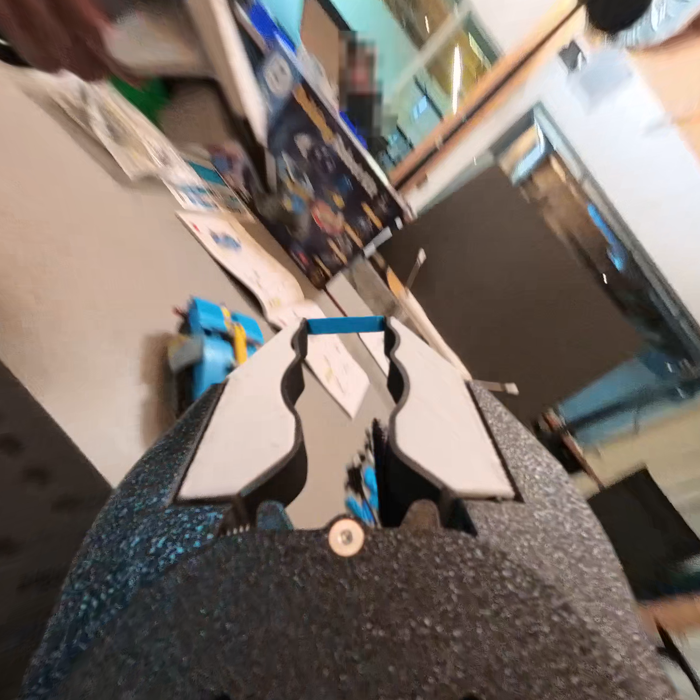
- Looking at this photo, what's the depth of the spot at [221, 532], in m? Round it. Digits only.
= 0.06
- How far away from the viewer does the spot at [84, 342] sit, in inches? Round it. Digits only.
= 9
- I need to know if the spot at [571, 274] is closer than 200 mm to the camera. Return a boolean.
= false
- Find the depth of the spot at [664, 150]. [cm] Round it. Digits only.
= 281
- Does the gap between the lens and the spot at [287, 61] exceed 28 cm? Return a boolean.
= true
